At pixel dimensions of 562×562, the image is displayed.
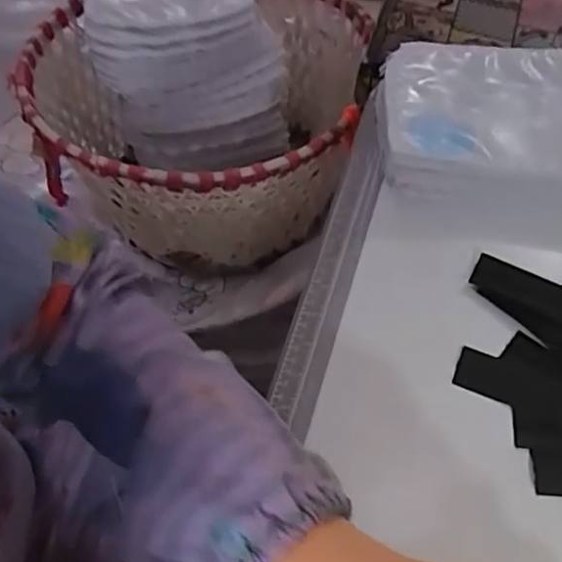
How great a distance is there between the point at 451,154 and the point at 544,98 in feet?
0.355

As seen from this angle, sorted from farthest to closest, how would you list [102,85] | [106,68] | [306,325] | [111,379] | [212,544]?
[102,85] > [106,68] > [306,325] > [111,379] > [212,544]

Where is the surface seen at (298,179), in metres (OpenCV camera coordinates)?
(0.018, -0.109, 0.664)

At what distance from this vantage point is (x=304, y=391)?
16.22 inches

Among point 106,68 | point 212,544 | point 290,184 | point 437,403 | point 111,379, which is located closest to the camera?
point 212,544

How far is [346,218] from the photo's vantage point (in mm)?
495

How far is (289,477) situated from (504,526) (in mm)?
176

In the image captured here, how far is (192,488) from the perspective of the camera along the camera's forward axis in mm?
273

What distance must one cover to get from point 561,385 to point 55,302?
0.330 m

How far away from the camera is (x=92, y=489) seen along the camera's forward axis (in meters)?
0.532

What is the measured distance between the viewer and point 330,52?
0.847 m

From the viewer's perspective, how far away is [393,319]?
17.20 inches

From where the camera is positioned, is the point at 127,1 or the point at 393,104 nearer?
the point at 393,104

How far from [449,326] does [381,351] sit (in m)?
0.053

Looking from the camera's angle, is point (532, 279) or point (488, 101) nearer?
point (532, 279)

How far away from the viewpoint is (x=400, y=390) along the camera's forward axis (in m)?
0.410

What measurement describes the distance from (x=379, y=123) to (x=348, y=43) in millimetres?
331

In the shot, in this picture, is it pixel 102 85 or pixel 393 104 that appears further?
pixel 102 85

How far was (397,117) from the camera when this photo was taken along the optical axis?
47.5 centimetres

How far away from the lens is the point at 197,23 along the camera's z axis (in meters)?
0.734

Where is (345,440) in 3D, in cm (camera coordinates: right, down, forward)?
(4.1, 10.3, 38.9)

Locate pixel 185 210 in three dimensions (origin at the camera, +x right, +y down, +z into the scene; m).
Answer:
(-0.103, -0.076, 0.657)

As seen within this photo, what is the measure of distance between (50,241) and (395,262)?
0.801 ft
